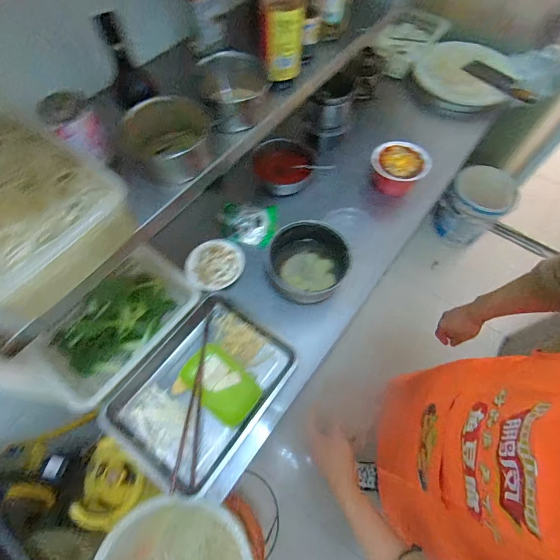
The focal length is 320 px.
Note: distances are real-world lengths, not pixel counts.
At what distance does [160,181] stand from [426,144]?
3.545ft

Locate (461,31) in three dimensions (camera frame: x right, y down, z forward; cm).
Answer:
(70.6, -96.7, 126.2)

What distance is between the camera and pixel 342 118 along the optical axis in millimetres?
971

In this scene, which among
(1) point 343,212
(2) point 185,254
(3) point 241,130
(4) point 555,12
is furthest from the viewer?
(4) point 555,12

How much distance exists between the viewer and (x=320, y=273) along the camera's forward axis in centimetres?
86.3

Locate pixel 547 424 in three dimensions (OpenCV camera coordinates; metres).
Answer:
(0.242, 0.130, 0.292)

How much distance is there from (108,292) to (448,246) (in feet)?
5.415

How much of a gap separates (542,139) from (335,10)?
138.3 cm

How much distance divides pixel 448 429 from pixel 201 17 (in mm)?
846

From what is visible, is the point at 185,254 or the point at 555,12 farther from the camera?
the point at 555,12

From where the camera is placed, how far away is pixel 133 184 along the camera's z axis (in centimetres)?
51.3

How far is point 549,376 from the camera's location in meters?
0.343

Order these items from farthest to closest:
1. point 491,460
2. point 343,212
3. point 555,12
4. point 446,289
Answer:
point 446,289 → point 555,12 → point 343,212 → point 491,460

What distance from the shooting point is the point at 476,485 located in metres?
0.402

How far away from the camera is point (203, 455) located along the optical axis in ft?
2.228

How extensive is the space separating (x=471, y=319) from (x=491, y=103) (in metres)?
0.927

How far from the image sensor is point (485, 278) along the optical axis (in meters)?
1.717

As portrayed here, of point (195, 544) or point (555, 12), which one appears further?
point (555, 12)

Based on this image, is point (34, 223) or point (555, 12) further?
point (555, 12)

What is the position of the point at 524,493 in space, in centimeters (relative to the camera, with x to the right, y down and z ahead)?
(22.6, 19.7, 29.8)

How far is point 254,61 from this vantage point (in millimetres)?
573

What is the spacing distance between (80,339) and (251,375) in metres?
0.403

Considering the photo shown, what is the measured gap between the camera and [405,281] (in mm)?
1816
